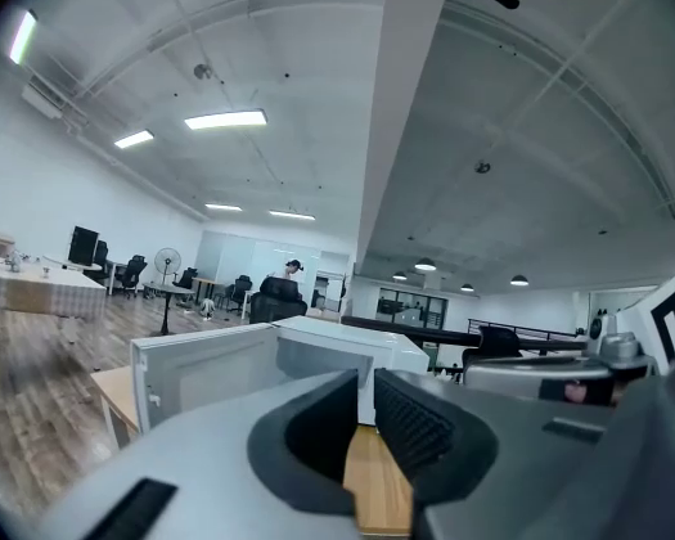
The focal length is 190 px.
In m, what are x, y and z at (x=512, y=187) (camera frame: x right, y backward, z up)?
(2.288, -1.858, 1.137)

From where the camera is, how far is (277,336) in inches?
20.13

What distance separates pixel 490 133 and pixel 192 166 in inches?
199.06

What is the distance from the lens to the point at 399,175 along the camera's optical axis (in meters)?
2.40

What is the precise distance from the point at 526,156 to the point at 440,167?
1.06 meters

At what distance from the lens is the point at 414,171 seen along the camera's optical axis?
89.05 inches

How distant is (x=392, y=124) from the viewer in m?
0.97

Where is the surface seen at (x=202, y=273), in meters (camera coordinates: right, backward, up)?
(-3.630, -4.753, -0.075)

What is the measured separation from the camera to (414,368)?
16.80 inches

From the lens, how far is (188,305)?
392.5 cm

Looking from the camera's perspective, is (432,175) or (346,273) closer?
(432,175)

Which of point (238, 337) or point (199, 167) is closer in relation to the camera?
point (238, 337)

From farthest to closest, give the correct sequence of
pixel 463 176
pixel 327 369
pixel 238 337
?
pixel 463 176, pixel 327 369, pixel 238 337

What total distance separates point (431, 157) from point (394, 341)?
2332mm

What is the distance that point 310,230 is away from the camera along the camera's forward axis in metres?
5.11

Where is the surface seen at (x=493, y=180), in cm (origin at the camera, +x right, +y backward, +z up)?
(198.4, -191.5, 119.1)

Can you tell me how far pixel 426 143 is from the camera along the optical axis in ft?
5.96

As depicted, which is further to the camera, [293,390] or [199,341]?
[199,341]

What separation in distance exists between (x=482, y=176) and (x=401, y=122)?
1.81 m

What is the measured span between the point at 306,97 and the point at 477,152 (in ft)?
6.94

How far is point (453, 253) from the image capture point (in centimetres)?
405.3

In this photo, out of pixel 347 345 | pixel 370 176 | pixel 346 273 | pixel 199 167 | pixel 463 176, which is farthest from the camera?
pixel 346 273

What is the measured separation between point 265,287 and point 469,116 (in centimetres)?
255.0
